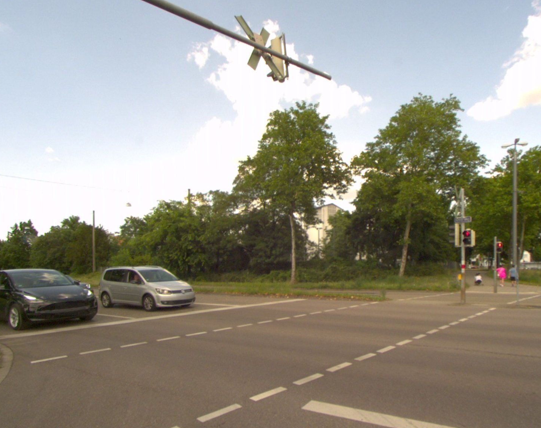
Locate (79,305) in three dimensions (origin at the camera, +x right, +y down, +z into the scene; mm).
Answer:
(-5258, 2559, 9642)

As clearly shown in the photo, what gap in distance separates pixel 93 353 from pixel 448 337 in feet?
24.9

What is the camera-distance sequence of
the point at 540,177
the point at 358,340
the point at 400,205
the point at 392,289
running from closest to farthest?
1. the point at 358,340
2. the point at 392,289
3. the point at 400,205
4. the point at 540,177

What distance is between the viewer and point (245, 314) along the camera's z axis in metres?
11.3

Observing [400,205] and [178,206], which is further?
[178,206]

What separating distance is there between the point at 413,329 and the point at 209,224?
2877 centimetres

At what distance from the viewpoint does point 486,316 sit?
9.47 m

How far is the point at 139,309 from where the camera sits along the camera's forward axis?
13.5m

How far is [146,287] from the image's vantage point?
12.2m

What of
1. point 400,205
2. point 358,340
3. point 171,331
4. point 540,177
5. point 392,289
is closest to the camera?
point 358,340

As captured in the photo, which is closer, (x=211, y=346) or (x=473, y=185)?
(x=211, y=346)

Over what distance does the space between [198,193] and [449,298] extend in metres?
28.8

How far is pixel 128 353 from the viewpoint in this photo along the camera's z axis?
6.72 metres

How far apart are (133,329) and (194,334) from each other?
7.42ft

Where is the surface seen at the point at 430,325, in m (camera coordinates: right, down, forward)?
(4.30, 2.95, 8.39)

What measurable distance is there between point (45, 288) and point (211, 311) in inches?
201

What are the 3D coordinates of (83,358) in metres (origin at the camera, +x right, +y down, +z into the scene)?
(-3.54, 2.76, 6.46)

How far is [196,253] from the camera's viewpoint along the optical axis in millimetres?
34681

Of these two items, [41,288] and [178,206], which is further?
[178,206]

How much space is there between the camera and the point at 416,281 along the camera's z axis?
25630mm

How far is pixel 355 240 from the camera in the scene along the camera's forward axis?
34.9 m

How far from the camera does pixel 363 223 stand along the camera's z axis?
113 ft

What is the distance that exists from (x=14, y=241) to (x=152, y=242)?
64652 mm
